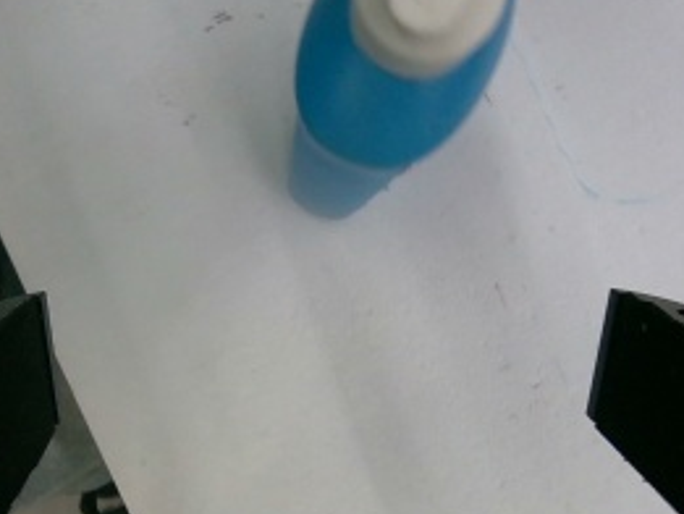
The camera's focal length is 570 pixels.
1. What is the distance between the camera and the bottle near (399, 69)?
0.142 metres
2. I'd like the distance from the camera to the spot at (218, 229).
0.309 metres
3. dist the bottle near (399, 69) to the spot at (218, 229)?
0.188 metres
4. How far back from the lens is the spot at (61, 74)?
0.300 metres
5. Calculate the distance from the spot at (273, 119) to the spot at (192, 481).
0.205 metres
